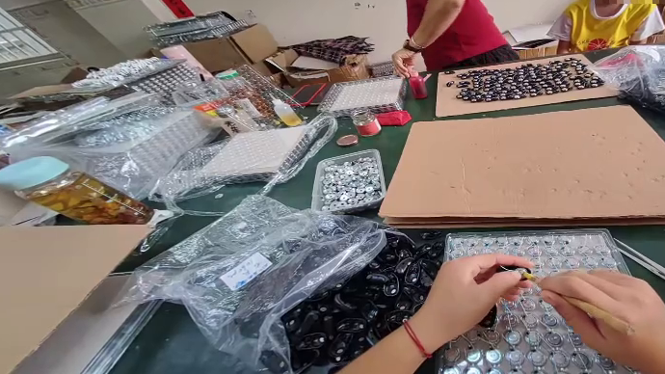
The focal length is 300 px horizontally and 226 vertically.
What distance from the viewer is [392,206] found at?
0.430 meters

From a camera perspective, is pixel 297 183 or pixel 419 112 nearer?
pixel 297 183

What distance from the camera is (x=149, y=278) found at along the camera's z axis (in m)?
0.502

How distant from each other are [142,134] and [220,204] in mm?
278

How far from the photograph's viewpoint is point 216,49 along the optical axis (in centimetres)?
200.3

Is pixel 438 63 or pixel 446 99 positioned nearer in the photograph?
pixel 446 99

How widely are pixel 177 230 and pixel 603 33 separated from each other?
150.0 cm

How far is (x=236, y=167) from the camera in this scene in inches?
27.52

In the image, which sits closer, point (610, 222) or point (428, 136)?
point (610, 222)

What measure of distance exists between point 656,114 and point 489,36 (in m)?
0.608

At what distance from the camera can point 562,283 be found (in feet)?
0.597

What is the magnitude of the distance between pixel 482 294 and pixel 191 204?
0.597 metres

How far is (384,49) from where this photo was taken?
1964 millimetres

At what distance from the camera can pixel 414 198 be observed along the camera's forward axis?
0.429 m

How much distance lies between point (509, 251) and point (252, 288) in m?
0.298

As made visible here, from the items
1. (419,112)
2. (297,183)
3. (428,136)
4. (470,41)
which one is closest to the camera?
(428,136)

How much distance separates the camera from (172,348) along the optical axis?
1.470ft

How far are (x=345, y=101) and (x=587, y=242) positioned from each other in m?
0.694

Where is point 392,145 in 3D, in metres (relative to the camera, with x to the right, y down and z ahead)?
(0.134, -0.124, 0.674)

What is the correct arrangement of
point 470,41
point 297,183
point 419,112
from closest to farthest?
1. point 297,183
2. point 419,112
3. point 470,41

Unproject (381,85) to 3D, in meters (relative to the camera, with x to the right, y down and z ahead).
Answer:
(0.128, -0.365, 0.794)

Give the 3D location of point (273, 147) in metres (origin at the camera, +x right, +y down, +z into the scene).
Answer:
(-0.114, -0.116, 0.722)

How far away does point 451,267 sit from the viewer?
0.258 metres
